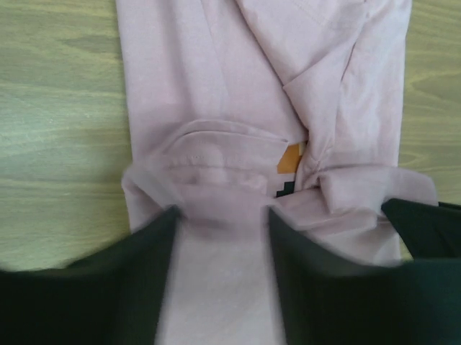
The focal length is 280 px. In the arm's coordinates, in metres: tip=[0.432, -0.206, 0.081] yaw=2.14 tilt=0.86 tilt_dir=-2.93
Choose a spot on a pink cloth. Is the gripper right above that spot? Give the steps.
Pink cloth: pixel (231, 78)
Where the gripper would land: (203, 202)
Error right in the image: about 0.027 m
Error up in the image: about 0.083 m
Image right, in the arm's axes = (cos(yaw), sin(yaw)) = (cos(2.14), sin(2.14)) = (-0.539, 0.842)
Image up, in the arm's axes = (-sin(yaw), cos(yaw)) = (-0.842, -0.539)
Move = error right * image right + error up * image up = 0.027 * (-0.539, 0.842) + 0.083 * (-0.842, -0.539) = (-0.084, -0.022) m
Goal = tip + move = (0.432, -0.206) + (-0.084, -0.022) = (0.348, -0.228) m
Distance to move = sqrt((-0.084)^2 + (-0.022)^2) = 0.087 m
Lined up (within 0.02 m)? 0.087 >= 0.02, so no
